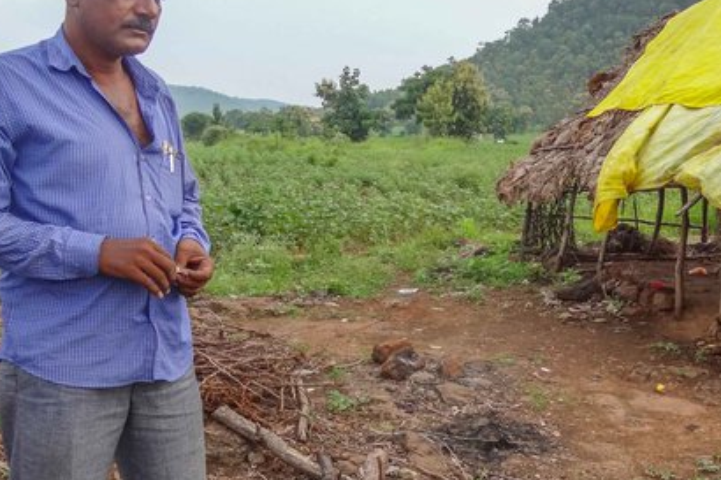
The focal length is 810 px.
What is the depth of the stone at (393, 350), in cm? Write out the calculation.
Edge pixels: (370, 360), (412, 343)
Real size ≈ 34.0 cm
Size in pixels = sqrt((412 - 370)^2 + (360 - 343)^2) = 45 px
Distance from the camera = focal length * real size / size in pixels = 810 * 34.0 / 45 = 612.0 cm
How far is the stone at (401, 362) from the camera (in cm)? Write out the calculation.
Edge pixels: (381, 377), (417, 352)
Real size ≈ 32.3 cm
Size in pixels = sqrt((417 - 381)^2 + (377 - 352)^2) = 44 px
Distance from the camera = focal length * real size / size in pixels = 810 * 32.3 / 44 = 594.6 cm
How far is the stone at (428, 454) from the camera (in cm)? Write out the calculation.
Edge pixels: (404, 432), (444, 478)
Real size ≈ 33.3 cm
Size in pixels = sqrt((444 - 404)^2 + (478 - 432)^2) = 61 px
Distance from the camera = focal length * real size / size in pixels = 810 * 33.3 / 61 = 442.2 cm
